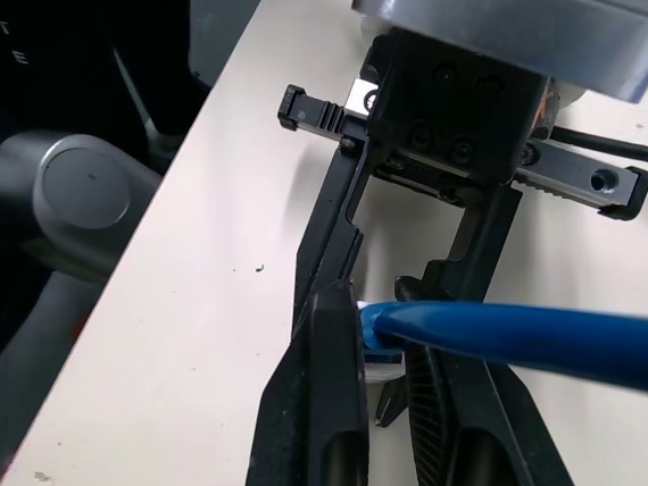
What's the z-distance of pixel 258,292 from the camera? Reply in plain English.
It's about 15 cm away.
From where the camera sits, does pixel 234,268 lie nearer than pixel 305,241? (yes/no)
No
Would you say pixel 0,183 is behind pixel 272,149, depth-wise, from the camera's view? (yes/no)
Yes
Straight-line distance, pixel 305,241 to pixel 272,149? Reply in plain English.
About 7 cm.
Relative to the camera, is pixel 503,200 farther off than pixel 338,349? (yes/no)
Yes
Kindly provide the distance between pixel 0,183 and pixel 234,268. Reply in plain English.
It comes to 22 cm.
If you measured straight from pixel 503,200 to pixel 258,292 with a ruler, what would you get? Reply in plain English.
Best guess: 8 cm.
